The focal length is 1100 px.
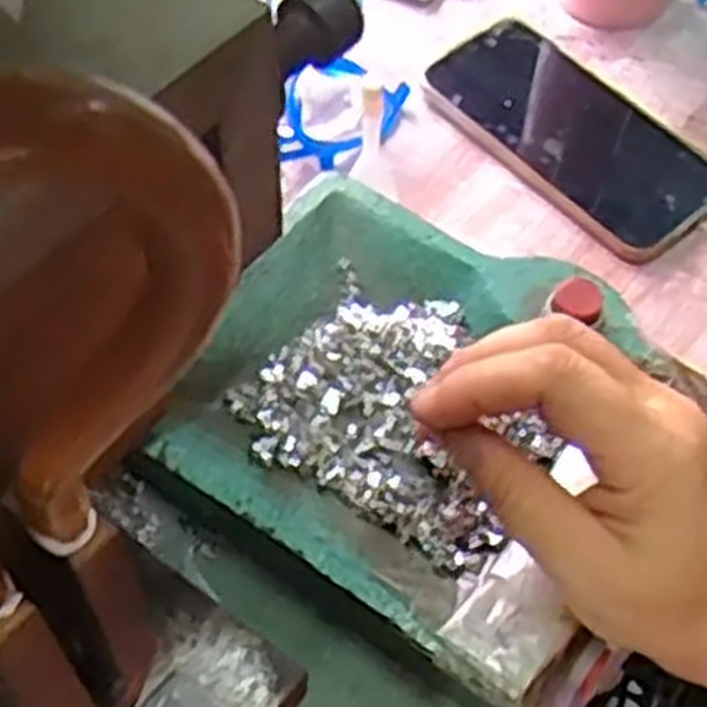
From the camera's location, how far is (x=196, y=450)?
389 millimetres

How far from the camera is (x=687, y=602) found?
32.1 cm

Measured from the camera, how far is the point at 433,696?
370mm

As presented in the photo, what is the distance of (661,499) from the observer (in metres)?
0.31

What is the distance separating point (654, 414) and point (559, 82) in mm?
310

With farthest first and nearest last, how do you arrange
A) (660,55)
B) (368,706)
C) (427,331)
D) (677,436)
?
(660,55) → (427,331) → (368,706) → (677,436)

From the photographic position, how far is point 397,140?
0.57 meters

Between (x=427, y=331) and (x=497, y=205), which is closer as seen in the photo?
(x=427, y=331)

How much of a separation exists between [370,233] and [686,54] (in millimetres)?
270

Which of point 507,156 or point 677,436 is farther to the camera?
point 507,156

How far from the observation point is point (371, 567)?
364mm

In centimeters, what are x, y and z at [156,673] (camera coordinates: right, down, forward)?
(-4.1, 6.7, 23.0)

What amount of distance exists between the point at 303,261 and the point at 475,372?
139 millimetres

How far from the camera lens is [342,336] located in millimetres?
427

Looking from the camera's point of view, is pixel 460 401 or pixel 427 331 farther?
pixel 427 331

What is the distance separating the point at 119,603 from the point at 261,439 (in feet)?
0.55

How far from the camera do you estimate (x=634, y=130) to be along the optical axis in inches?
22.40

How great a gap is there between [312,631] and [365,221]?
0.554 feet

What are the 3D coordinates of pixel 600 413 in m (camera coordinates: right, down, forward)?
(0.070, 0.017, 0.309)

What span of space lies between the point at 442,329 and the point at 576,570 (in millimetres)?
127

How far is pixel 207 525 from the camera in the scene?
1.315ft

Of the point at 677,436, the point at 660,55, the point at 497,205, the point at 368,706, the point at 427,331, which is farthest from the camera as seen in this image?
the point at 660,55

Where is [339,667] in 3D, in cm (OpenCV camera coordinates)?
(-0.4, 10.7, 37.4)
